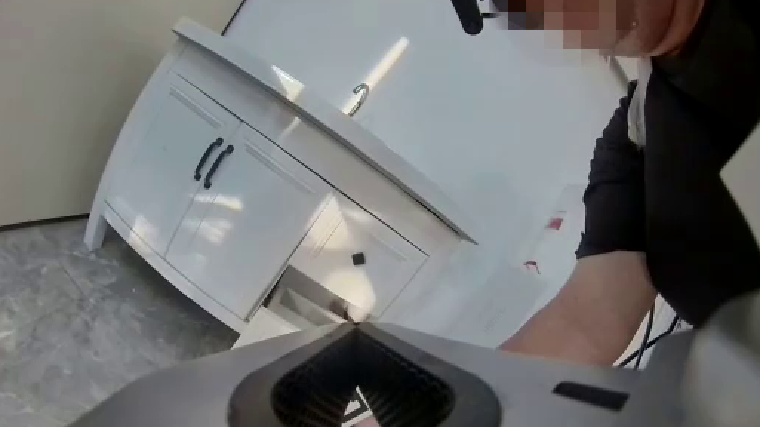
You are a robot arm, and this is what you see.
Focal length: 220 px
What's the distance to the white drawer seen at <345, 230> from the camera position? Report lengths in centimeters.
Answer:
About 56 centimeters.
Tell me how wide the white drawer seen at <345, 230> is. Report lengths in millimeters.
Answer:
Roughly 286 millimeters.
